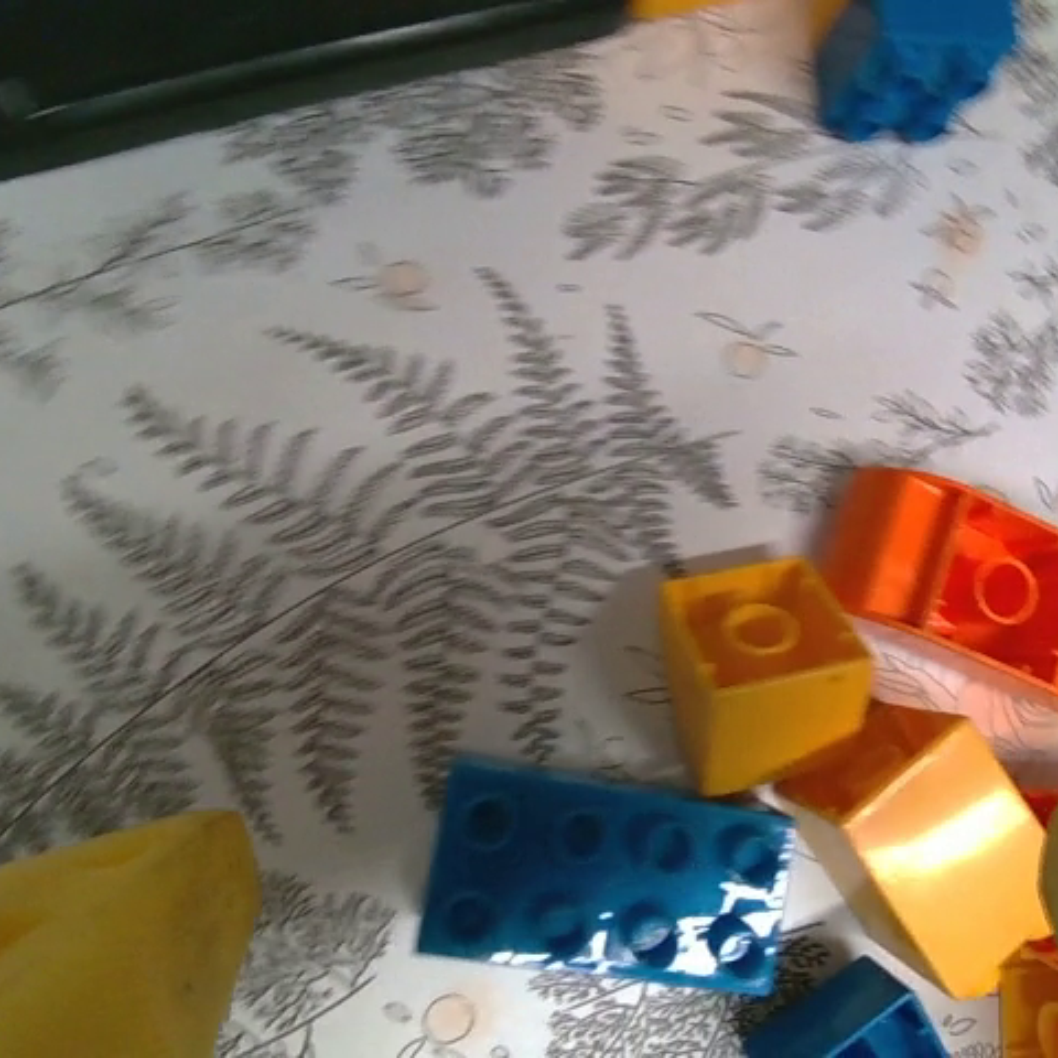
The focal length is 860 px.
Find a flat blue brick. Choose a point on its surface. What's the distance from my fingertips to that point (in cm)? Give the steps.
Where the fingertips would meet: pixel (647, 844), depth: about 9.4 cm
Flat blue brick: pixel (602, 867), depth: about 15.0 cm
Forward = object depth - fingertip depth = 15.0 - 9.4 = 5.6 cm
Right of the fingertips: about -0.7 cm
Down from the fingertips: about 2.5 cm
Total distance = sqrt(forward^2 + right^2 + down^2) = sqrt(5.6^2 + (-0.7)^2 + 2.5^2) = 6.2 cm
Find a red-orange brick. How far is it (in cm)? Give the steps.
Location: (973, 578)
Opposite edges: (935, 657), (1007, 504)
Apparent span = sqrt((1007 - 935)^2 + (657 - 504)^2) = 169 px
Real span: about 3.4 cm
Distance = focal length * real span / apparent span = 860 * 3.4 / 169 = 17.3 cm
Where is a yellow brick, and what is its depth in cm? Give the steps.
Location: (763, 668)
Opposite edges: (747, 565), (788, 768)
Apparent span = sqrt((788 - 747)^2 + (768 - 565)^2) = 207 px
Real span: about 4.0 cm
Distance = focal length * real span / apparent span = 860 * 4.0 / 207 = 16.6 cm
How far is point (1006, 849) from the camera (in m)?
0.152
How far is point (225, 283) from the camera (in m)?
0.168
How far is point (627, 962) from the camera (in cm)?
14.8
